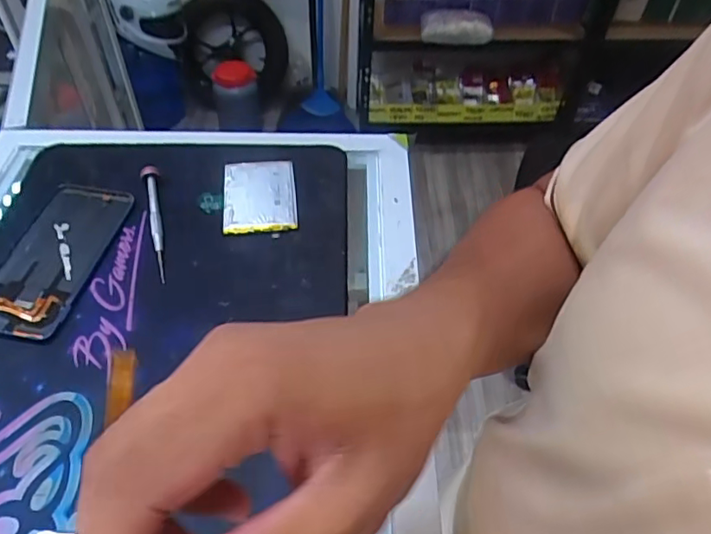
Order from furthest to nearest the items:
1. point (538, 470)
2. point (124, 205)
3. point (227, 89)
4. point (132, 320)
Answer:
point (227, 89), point (124, 205), point (132, 320), point (538, 470)

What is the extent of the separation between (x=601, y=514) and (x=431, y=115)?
2022 mm

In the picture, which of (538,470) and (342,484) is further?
(538,470)

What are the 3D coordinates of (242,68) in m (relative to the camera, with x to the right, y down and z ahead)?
(-0.481, -0.842, 2.342)

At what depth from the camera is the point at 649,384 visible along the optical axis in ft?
0.684

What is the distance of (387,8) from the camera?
194.0 cm

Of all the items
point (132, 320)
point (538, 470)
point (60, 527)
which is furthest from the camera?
point (132, 320)

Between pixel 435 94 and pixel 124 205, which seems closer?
pixel 124 205

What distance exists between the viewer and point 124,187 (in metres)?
0.487

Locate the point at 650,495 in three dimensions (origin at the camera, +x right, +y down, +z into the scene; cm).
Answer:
(10.1, 7.9, 19.6)

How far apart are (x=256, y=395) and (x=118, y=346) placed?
10.48 inches

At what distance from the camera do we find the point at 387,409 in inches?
6.94

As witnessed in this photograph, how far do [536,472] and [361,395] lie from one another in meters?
0.134

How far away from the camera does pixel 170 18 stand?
2590 mm

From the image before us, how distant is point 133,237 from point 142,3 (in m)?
2.376

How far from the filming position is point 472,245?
34.8cm

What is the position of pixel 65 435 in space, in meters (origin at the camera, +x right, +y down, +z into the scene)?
(-0.184, 0.107, 0.339)

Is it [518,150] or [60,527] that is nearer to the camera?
[60,527]

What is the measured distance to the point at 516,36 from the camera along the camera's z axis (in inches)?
79.35

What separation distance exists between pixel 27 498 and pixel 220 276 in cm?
19.2

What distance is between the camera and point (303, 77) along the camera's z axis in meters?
2.523

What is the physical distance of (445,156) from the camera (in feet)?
7.155

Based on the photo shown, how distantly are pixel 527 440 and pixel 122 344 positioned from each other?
27.4 cm
